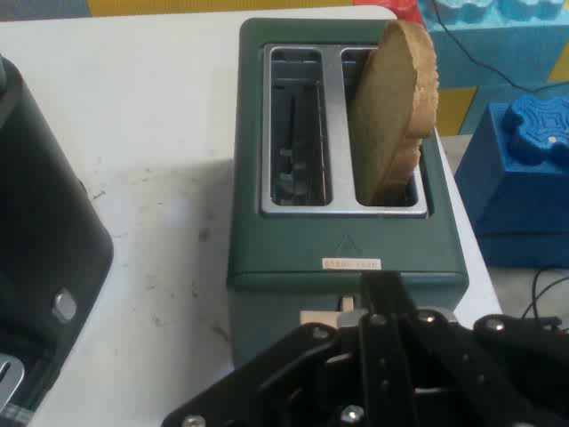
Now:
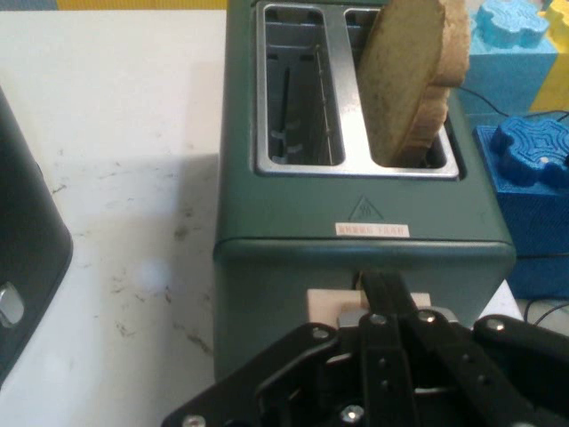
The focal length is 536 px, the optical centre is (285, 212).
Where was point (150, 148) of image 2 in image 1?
[176, 154]
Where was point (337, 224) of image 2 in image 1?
[324, 259]
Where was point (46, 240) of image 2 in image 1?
[92, 248]
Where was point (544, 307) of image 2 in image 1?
[553, 277]
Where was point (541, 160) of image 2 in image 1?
[549, 140]
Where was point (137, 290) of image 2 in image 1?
[168, 286]
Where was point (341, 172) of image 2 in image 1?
[330, 211]
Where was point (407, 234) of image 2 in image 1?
[379, 267]
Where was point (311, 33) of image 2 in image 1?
[312, 68]
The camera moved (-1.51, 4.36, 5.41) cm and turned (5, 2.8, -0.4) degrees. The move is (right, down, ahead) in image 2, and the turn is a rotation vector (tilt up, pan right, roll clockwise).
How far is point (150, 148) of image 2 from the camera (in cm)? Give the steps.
Match in image 1: (176, 154)
Lens distortion: small
Corrected for the turn = (176, 154) rotated by (-5, -2.8, 0.4) degrees = (149, 200)
Parallax in y = 200 − 148 = 52 px
Pixels from centre = 200 − 212 = -12 px
Depth = (focal length × move down − pixels from centre × move ahead) / parallax = (536 × 4.36 − (-12) × 5.41) / 52 = (2336.96 − (-64.92)) / 52 = 2401.88 / 52 = 46.2 cm
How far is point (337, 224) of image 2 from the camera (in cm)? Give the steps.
Match in image 1: (324, 259)
Lens distortion: small
Corrected for the turn = (324, 259) rotated by (-5, -2.8, 0.4) degrees = (298, 307)
Parallax in y = 307 − 224 = 83 px
Pixels from centre = 307 − 212 = 95 px
Depth = (focal length × move down − pixels from centre × move ahead) / parallax = (536 × 4.36 − 95 × 5.41) / 83 = (2336.96 − 513.95) / 83 = 1823.01 / 83 = 22.0 cm
